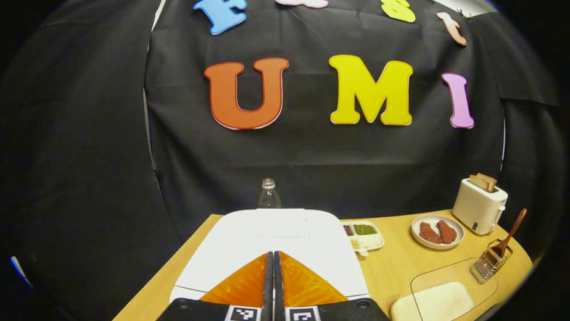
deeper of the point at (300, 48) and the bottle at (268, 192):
The point at (300, 48)
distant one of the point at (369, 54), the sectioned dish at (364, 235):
The point at (369, 54)
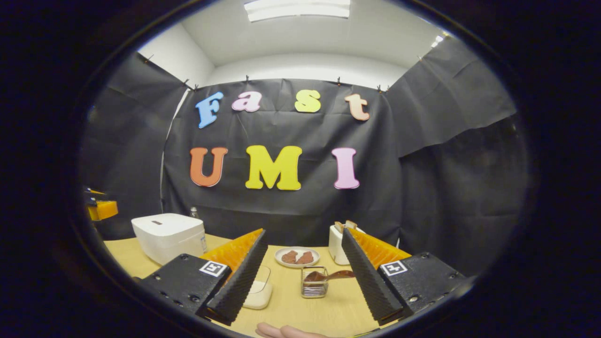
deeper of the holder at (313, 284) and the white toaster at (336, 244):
The white toaster
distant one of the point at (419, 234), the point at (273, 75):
The point at (273, 75)
